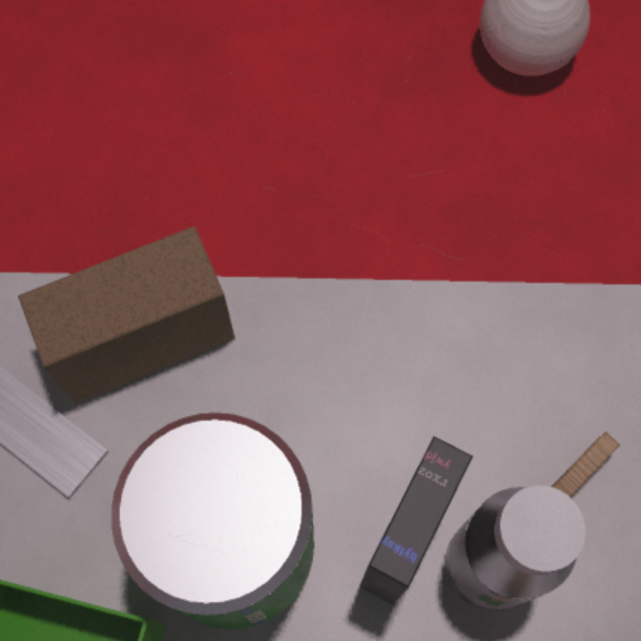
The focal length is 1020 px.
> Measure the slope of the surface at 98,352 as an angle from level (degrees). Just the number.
89
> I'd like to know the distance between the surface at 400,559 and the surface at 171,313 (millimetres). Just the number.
147
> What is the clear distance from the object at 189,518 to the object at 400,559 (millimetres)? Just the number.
23
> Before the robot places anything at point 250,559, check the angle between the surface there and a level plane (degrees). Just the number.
0
